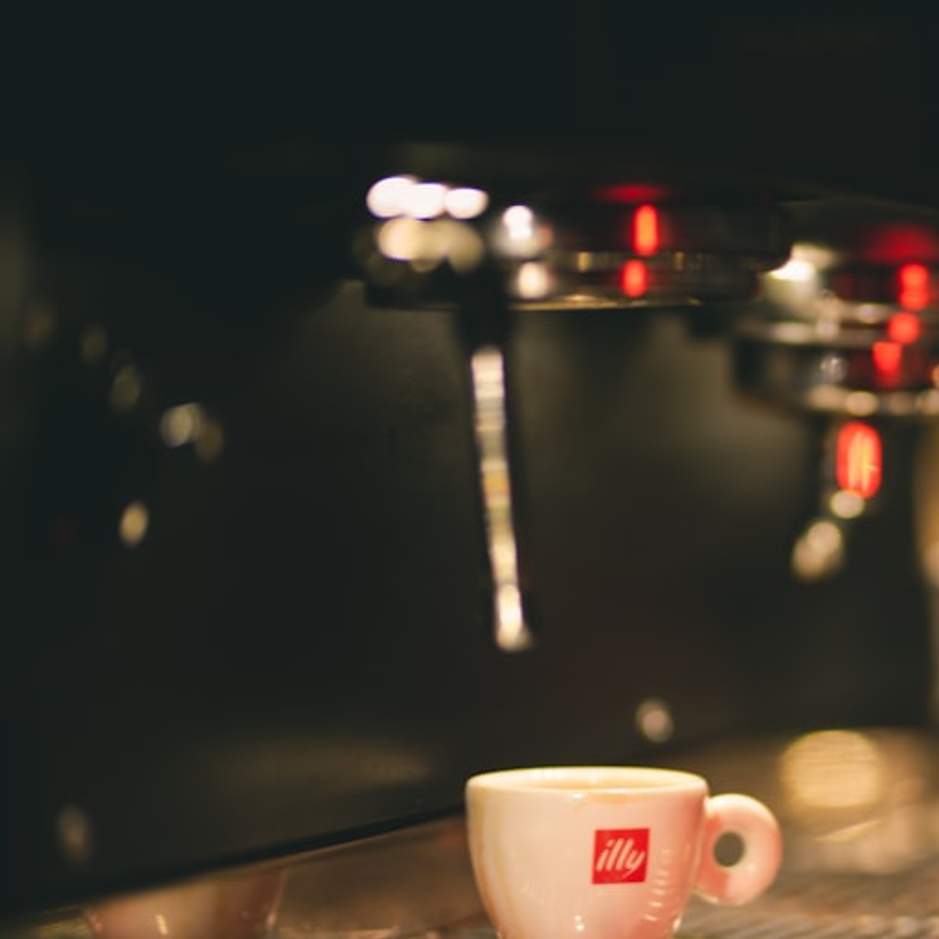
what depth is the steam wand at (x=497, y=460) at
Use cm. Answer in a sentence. From the lens, the steam wand at (x=497, y=460) is about 96.4 centimetres away.
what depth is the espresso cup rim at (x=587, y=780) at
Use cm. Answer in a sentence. From the lens, the espresso cup rim at (x=587, y=780) is about 90.6 centimetres away.
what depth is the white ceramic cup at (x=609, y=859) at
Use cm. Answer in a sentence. From the lens, the white ceramic cup at (x=609, y=859) is about 86.6 centimetres away.
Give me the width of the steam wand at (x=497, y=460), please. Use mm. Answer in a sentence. A grasp on the steam wand at (x=497, y=460) requires a jaw opening of about 9 millimetres.
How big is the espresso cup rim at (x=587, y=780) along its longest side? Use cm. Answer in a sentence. The maximum extent of the espresso cup rim at (x=587, y=780) is roughly 6.3 centimetres.
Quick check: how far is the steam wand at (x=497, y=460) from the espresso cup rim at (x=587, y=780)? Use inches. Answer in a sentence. The actual distance between the steam wand at (x=497, y=460) and the espresso cup rim at (x=587, y=780) is close to 4.3 inches.
